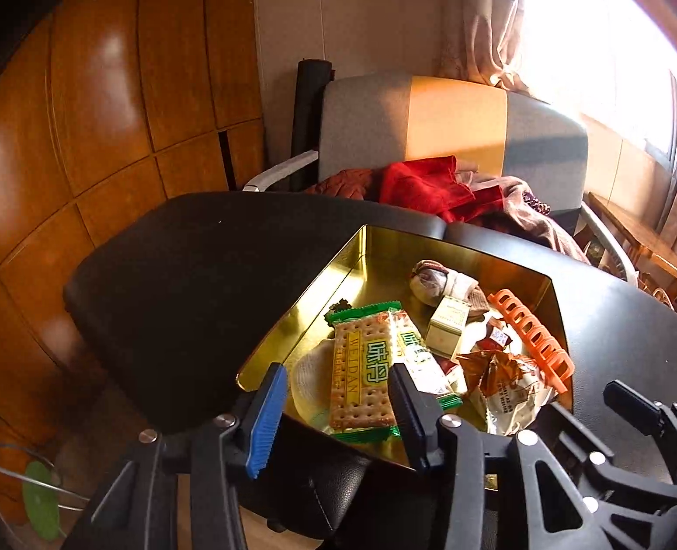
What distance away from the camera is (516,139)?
0.740 m

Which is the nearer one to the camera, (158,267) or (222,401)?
(222,401)

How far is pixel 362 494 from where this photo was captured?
0.522 ft

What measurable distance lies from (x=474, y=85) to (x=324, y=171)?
0.745 meters

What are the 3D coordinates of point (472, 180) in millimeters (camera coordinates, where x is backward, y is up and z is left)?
(-760, 314, -431)

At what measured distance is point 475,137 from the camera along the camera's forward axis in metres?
0.808

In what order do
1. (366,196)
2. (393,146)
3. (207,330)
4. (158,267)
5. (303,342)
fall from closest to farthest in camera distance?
(303,342) → (207,330) → (158,267) → (366,196) → (393,146)

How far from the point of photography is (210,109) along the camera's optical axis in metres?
1.004

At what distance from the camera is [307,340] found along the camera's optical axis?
0.278 meters

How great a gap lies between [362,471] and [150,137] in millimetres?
1199

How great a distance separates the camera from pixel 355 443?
15.5 cm

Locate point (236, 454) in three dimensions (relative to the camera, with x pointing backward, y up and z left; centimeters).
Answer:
(-6.1, -5.1, 3.0)

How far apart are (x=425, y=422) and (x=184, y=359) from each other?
0.293 metres

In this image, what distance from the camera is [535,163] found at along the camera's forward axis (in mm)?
739

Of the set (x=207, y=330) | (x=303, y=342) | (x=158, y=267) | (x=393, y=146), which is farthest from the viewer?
(x=393, y=146)

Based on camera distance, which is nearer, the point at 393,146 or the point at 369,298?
the point at 369,298

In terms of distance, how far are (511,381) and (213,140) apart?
1.395m

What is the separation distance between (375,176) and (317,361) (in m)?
0.761

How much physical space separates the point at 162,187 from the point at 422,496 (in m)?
1.222

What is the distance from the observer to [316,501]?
0.505ft

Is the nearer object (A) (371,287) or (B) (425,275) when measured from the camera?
(B) (425,275)

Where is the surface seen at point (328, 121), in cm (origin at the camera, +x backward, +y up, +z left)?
(-102.4, 66.2, 4.0)

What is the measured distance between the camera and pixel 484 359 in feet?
0.605
